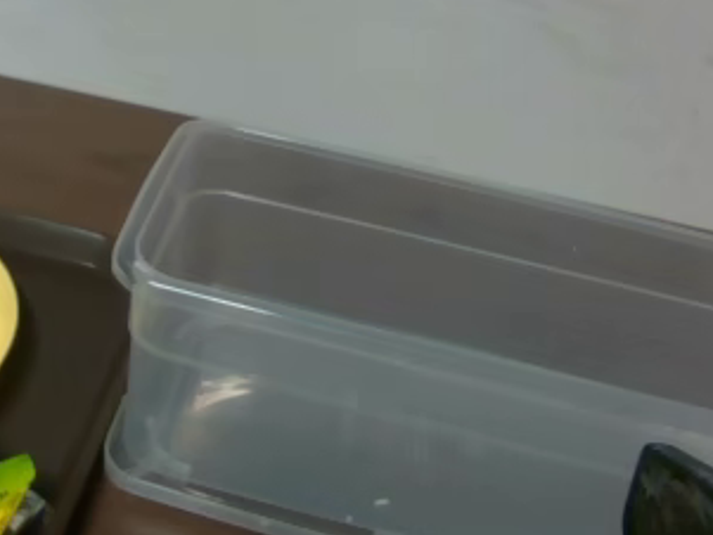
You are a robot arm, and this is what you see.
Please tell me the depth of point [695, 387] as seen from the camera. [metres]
0.409 metres

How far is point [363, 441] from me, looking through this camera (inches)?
10.7 inches

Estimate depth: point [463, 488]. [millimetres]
284 millimetres

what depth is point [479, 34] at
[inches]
22.6 inches

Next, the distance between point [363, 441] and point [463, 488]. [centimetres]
4.1 centimetres

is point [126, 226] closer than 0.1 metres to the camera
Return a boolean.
false

